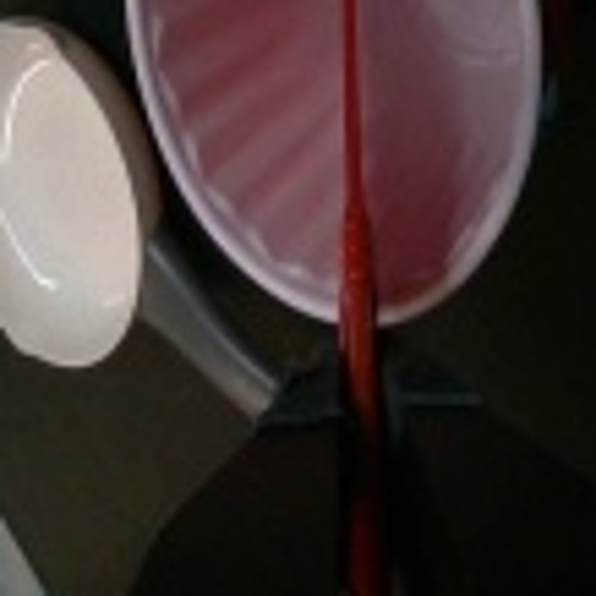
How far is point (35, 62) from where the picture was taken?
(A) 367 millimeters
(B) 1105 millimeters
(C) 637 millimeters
A
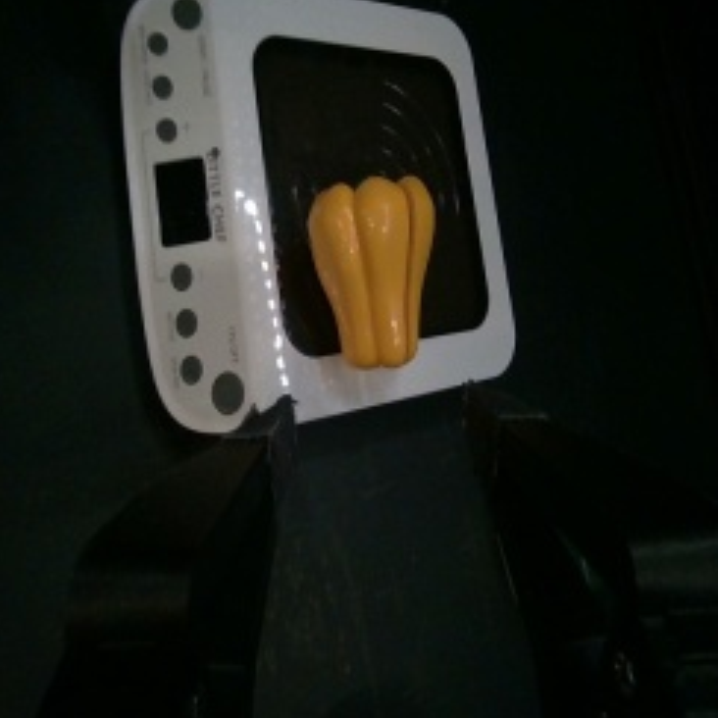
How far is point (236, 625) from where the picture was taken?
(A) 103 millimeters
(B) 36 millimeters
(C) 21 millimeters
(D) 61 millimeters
A
